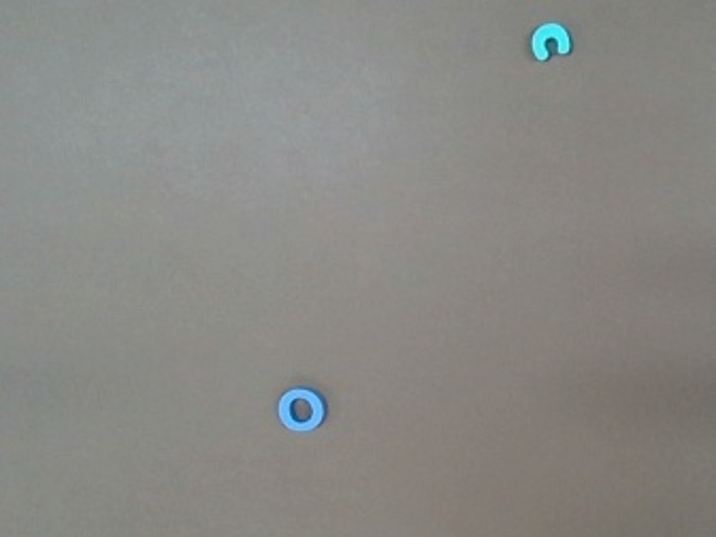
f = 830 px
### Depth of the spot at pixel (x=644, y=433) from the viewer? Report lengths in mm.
The camera is 567 millimeters from the spot at pixel (x=644, y=433).

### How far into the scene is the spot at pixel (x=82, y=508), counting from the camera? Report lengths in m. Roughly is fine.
0.65 meters or so.

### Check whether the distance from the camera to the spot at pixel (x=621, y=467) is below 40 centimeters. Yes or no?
no

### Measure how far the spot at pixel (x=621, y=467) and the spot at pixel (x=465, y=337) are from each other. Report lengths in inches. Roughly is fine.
That's roughly 6 inches.

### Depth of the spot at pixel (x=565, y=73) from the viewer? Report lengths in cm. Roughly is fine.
I'd say 55 centimeters.

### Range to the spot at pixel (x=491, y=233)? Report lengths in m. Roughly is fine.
I'd say 0.57 meters.

